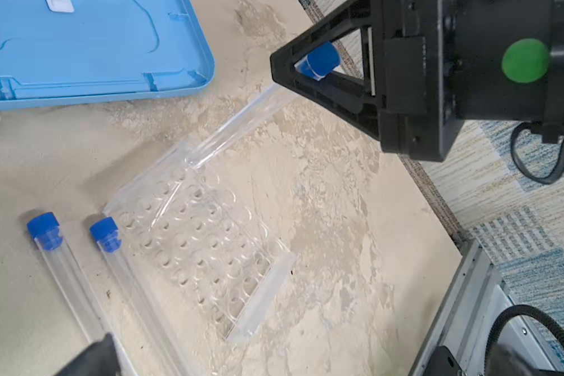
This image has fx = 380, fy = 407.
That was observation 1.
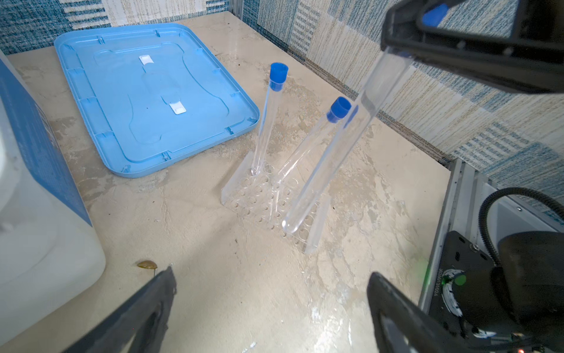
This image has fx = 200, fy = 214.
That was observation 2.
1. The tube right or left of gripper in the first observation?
left
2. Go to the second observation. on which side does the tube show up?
right
